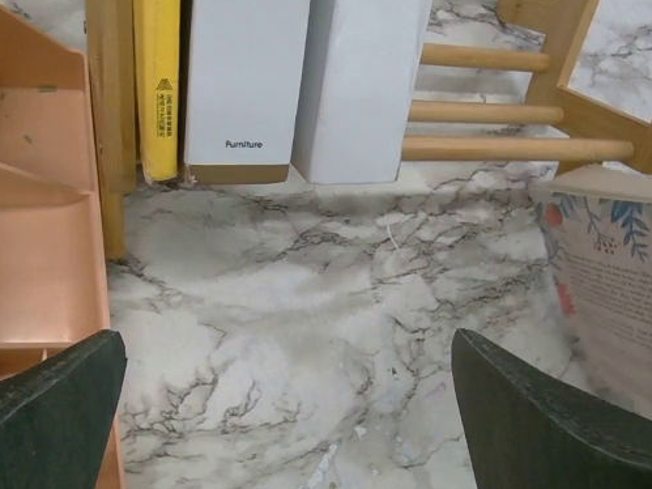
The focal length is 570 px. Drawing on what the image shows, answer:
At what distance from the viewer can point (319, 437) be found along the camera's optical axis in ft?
1.148

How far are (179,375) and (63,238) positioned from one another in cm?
10.2

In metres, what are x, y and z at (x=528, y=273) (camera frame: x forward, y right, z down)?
(0.448, 0.160, 0.024)

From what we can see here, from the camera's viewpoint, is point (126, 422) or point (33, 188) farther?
point (126, 422)

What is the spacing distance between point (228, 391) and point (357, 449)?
0.092m

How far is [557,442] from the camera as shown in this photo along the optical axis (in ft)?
0.284

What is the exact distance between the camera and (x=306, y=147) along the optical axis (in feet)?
0.774

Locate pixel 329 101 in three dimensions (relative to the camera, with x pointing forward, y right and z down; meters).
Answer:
(0.225, 0.001, -0.056)

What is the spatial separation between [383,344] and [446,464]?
0.092 meters

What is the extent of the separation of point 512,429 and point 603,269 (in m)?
0.287

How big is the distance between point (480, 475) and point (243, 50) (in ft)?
0.512

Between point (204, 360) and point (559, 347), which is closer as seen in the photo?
point (204, 360)

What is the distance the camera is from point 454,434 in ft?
1.268

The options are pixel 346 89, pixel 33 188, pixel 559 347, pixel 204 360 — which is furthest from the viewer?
pixel 559 347

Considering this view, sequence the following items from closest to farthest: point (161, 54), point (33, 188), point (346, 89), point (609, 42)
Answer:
point (161, 54) < point (346, 89) < point (33, 188) < point (609, 42)

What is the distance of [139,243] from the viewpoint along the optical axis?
1.113 feet

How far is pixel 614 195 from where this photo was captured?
0.326 m

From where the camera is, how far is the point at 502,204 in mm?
456

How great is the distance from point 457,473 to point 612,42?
1.445 ft

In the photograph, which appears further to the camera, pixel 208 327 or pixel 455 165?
pixel 455 165

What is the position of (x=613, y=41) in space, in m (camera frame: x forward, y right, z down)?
(0.565, 0.281, -0.198)

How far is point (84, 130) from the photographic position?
0.340 metres

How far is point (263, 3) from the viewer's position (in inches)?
7.71
